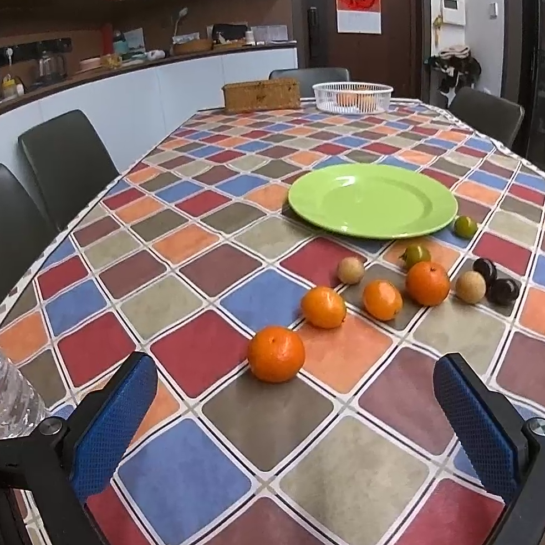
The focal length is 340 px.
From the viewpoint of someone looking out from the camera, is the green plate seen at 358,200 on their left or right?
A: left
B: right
B
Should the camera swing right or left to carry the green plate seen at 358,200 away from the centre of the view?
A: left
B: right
A
